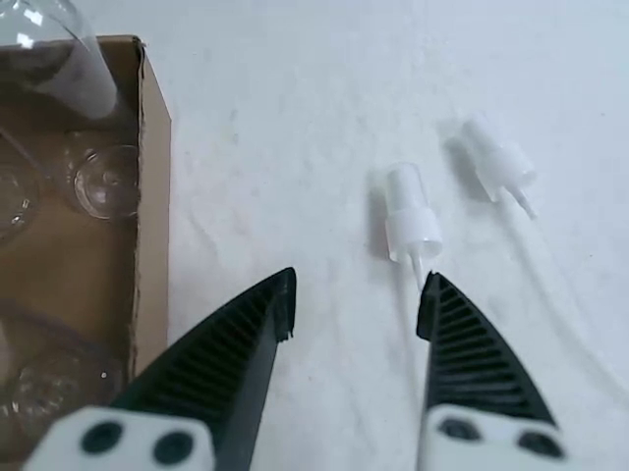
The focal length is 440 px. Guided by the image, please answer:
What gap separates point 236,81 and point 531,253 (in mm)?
171

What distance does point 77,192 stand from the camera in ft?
0.65

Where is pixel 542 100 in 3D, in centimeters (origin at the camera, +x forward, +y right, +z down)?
(24.2, 11.8, -7.4)

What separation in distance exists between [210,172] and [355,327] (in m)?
0.10

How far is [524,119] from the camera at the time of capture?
236mm

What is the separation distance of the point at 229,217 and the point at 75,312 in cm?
7.3

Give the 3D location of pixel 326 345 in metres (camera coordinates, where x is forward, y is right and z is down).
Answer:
(0.179, 0.001, 0.045)

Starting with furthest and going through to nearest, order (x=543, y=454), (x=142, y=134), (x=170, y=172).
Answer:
(x=170, y=172)
(x=142, y=134)
(x=543, y=454)

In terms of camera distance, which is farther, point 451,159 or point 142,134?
point 451,159

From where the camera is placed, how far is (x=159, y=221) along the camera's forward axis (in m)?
0.18

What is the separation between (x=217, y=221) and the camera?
201 mm

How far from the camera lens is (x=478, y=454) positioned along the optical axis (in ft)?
0.23

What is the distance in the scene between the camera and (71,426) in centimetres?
7.2

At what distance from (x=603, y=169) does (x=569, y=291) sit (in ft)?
0.24

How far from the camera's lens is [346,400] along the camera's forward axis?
6.69 inches

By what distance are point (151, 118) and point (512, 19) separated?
22.1cm

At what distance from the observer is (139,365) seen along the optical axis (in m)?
0.13

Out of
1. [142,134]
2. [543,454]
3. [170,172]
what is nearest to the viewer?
[543,454]

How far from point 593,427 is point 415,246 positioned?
9.6cm

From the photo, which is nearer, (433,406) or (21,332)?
(433,406)

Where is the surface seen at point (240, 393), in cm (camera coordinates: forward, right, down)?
(8.8, -1.7, 3.2)

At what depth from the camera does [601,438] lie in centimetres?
16.9

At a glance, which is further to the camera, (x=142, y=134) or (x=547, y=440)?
(x=142, y=134)
